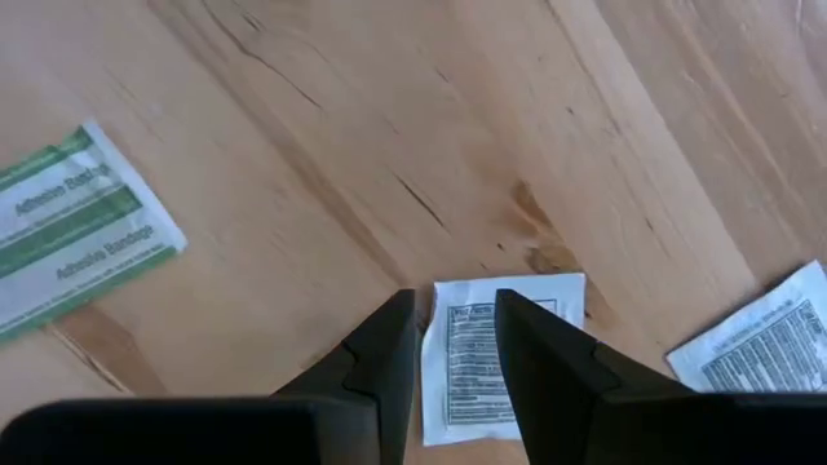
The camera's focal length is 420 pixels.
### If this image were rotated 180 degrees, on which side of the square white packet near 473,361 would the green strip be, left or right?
Right.

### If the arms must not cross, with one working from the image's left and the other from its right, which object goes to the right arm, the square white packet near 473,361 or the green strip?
The square white packet.

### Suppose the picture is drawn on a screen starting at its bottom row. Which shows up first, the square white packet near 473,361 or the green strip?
The square white packet.

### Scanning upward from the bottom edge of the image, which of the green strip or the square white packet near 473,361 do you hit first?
The square white packet.

